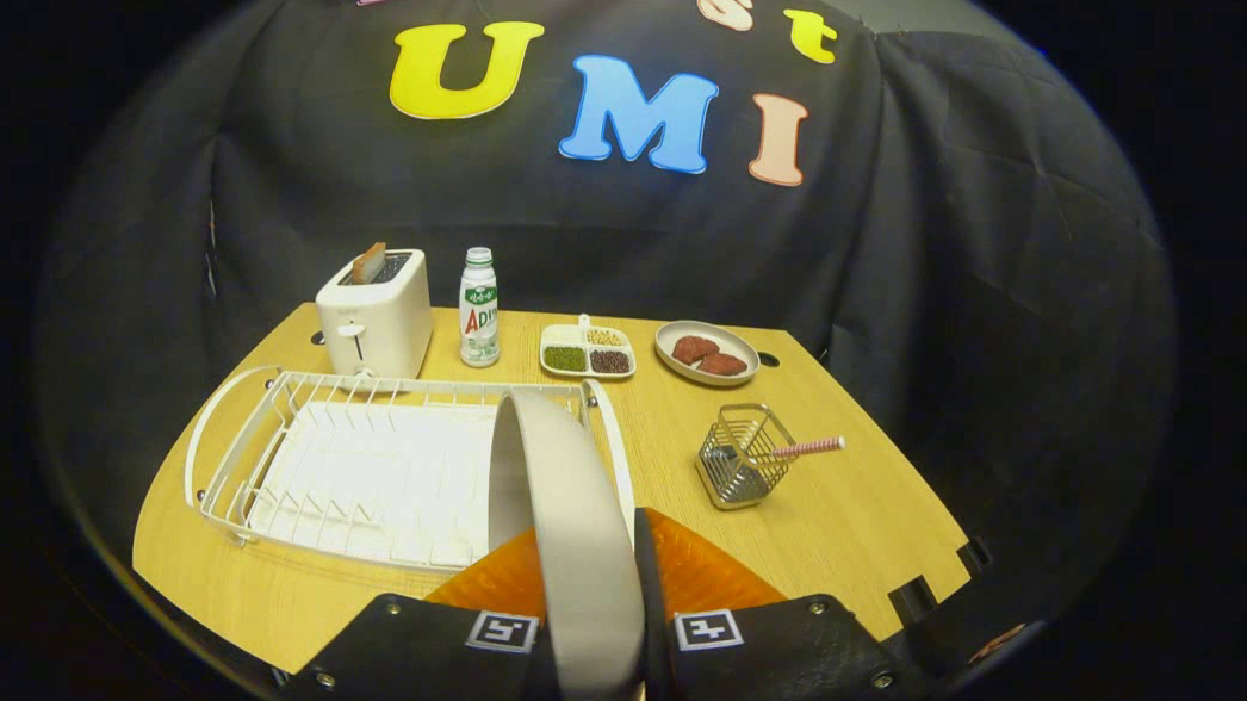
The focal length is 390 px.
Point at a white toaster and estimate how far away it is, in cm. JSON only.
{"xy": [377, 314], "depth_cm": 41.8}
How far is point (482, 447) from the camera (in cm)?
43.4
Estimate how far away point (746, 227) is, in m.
0.913
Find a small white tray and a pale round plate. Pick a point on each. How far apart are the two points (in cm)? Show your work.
Small white tray: pixel (578, 335), depth ≈ 69.6 cm
Pale round plate: pixel (678, 329), depth ≈ 74.3 cm
Gap across the image ≈ 18.9 cm
Depth gap = 74.3 - 69.6 = 4.7 cm
Total distance = √(gap across the image² + depth gap²) = √(18.9² + 4.7²) = 19.5 cm
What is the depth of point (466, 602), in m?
0.073
